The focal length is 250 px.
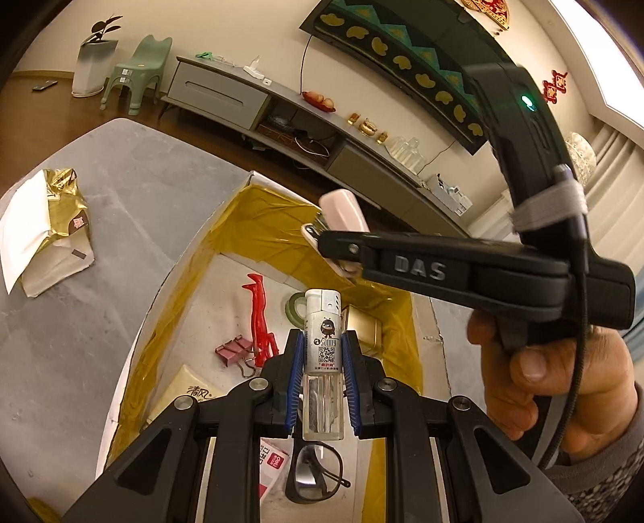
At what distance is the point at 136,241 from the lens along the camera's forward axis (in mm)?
226

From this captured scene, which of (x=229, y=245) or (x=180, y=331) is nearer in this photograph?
(x=180, y=331)

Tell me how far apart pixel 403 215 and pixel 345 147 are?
1.922 feet

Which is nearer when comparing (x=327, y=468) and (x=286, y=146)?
(x=327, y=468)

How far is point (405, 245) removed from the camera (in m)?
0.08

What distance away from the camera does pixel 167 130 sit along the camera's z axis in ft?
3.56

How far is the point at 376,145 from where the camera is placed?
4.552ft

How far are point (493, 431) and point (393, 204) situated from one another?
1.55 meters

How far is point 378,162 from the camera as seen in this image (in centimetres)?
129.4

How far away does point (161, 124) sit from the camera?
3.566ft

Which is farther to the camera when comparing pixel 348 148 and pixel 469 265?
pixel 348 148

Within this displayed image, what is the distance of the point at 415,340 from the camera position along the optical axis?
0.793ft

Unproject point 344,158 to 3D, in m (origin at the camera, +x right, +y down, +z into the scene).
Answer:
(0.128, -0.638, 1.274)

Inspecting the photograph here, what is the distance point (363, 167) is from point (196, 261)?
51.89 inches

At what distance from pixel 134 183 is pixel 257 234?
0.714 ft

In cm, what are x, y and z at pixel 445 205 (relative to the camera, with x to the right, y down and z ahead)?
(93.4, -50.7, 166.0)

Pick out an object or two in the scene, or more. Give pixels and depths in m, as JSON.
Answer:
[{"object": "lighter", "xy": [323, 354], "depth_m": 0.118}, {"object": "grey table", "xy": [121, 193], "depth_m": 0.241}]

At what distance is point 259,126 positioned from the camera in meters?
1.20
